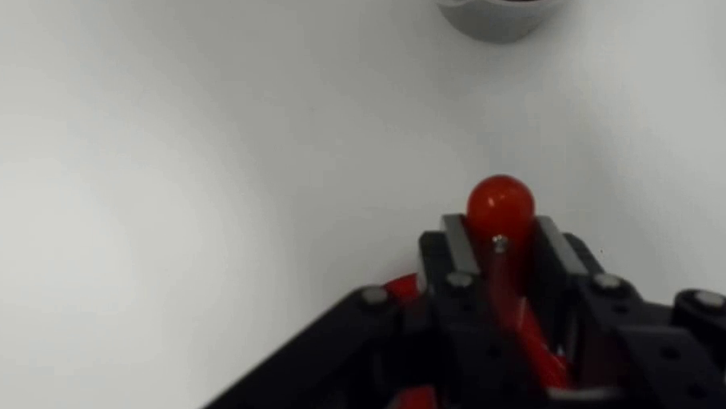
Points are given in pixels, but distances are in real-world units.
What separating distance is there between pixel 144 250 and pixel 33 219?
0.228ft

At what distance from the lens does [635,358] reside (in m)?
0.10

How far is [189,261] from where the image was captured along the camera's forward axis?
0.35 metres

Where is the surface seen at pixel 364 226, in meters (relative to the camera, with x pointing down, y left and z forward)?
(0.012, -0.001, 0.339)

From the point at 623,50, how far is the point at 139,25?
11.11 inches

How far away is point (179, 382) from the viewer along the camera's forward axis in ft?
1.14

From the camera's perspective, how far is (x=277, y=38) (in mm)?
344

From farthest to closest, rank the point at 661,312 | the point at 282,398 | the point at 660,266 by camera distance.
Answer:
1. the point at 660,266
2. the point at 661,312
3. the point at 282,398

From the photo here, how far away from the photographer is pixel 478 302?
122 mm

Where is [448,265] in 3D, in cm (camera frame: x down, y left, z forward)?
(1.5, -2.1, 14.3)

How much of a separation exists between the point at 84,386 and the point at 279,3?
25.2 centimetres

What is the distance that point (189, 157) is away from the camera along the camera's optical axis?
1.144 feet

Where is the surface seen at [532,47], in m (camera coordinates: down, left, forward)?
(-0.090, -0.097, 0.330)

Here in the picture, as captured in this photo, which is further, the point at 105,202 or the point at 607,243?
the point at 105,202

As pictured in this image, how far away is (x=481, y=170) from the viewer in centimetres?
33.2

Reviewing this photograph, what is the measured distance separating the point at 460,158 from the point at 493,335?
238 mm

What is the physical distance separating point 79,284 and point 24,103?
11.3 centimetres

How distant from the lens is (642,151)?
324mm

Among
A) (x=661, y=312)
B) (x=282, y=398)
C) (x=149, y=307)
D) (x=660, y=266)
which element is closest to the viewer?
(x=282, y=398)

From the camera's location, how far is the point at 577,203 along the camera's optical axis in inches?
12.88

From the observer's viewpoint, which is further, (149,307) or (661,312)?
(149,307)

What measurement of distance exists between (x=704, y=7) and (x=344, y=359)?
12.76 inches

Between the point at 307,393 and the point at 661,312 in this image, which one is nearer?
the point at 307,393
